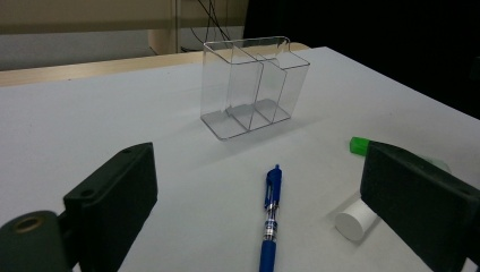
Locate the organiser and estimate the distance from the camera (cm). Answer NOT_FOUND if you can't see it.
<253, 85>, 27.4 cm
depth of the pen @ <271, 218>
Tell me briefly. Answer NOT_FOUND if you can't see it.
Around 22.1 cm.
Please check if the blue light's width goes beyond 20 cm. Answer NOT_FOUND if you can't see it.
NOT_FOUND
